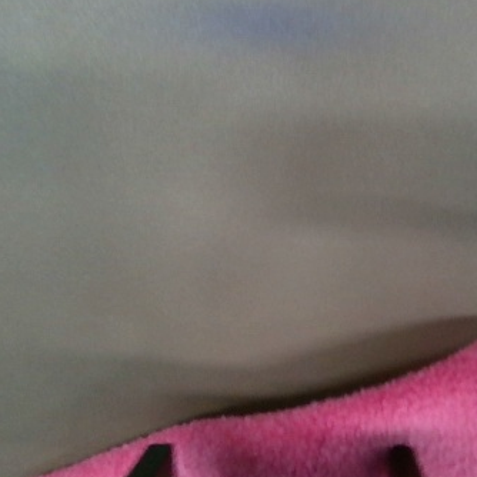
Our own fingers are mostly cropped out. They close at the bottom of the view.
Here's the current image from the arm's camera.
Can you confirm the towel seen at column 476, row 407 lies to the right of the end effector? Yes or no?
Yes

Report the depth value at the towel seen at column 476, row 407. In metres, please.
0.150 metres

